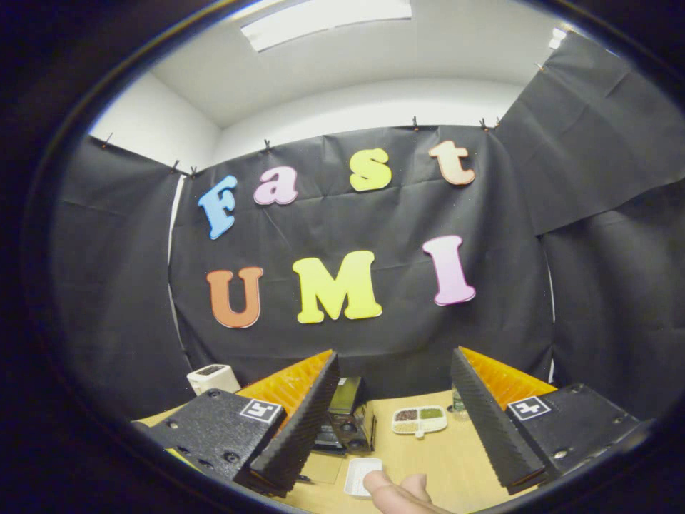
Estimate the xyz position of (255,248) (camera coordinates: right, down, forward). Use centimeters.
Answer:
(-41.9, -4.9, 104.2)

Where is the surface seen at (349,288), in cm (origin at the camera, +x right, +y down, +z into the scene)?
(2.6, 14.4, 93.3)

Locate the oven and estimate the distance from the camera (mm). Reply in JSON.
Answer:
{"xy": [345, 417], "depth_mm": 394}

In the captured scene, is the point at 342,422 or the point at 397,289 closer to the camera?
the point at 342,422

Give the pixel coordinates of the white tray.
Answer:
(358, 473)

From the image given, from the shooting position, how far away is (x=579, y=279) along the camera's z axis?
501 mm

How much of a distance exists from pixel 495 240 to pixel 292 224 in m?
0.918

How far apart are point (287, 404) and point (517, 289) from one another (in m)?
1.013

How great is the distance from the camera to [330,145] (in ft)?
3.591

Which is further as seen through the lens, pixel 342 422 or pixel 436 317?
pixel 436 317

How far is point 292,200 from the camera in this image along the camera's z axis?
3.503 feet

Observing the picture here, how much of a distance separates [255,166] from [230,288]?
2.454ft

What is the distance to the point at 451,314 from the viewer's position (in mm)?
813

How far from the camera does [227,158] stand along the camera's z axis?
1.237 meters

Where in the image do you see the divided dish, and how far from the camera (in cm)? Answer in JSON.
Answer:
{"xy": [419, 420], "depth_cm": 51.4}

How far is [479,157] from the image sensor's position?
91.7 centimetres

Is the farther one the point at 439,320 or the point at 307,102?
the point at 307,102

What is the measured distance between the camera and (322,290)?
3.119ft

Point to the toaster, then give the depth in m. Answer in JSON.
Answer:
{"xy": [212, 378], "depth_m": 0.685}

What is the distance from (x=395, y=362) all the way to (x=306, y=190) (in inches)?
37.76

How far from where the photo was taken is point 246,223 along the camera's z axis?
1078 mm
